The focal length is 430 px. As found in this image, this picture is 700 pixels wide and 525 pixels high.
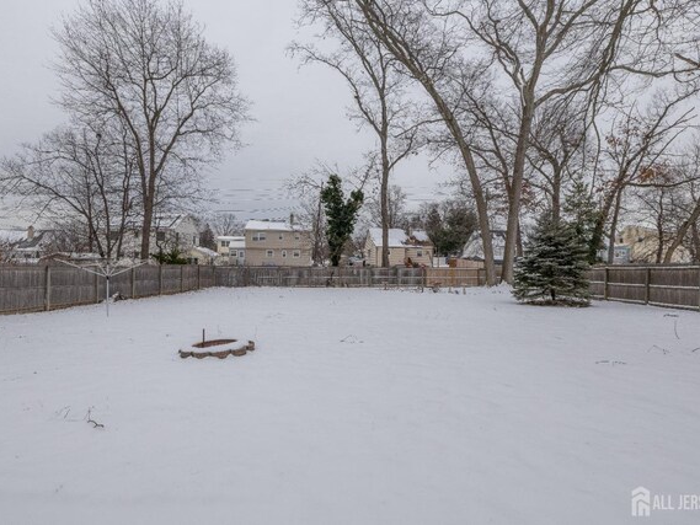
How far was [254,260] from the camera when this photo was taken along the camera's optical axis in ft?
146

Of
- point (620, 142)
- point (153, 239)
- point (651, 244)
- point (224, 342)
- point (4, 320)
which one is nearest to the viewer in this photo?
point (224, 342)

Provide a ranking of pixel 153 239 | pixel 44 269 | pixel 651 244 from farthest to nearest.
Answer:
pixel 153 239 > pixel 651 244 > pixel 44 269

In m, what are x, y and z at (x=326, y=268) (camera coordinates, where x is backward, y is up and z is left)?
(-23.67, -0.34, 1.27)

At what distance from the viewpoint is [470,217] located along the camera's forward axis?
140 feet

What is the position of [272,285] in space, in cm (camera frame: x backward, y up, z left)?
(-2394, -130, 427)

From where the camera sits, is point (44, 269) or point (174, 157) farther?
point (174, 157)

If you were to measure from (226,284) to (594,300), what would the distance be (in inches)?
703

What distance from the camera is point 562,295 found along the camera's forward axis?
1217cm

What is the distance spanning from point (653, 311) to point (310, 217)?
3318 centimetres

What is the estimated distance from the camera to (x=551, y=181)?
2229 cm

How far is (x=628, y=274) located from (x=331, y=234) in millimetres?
15549

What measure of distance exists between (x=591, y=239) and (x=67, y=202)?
974 inches

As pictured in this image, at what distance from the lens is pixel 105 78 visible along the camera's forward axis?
738 inches

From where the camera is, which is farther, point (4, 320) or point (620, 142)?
point (620, 142)

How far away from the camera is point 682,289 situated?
11.3 m

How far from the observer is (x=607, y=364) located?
5.02 m

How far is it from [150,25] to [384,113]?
1171 cm

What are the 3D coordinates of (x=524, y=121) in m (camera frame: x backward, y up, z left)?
(-15.82, 5.30, -6.56)

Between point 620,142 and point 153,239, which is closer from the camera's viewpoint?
point 620,142

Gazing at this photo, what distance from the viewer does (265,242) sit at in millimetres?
44596

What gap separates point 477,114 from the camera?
19.0 metres

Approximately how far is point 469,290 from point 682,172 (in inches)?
329
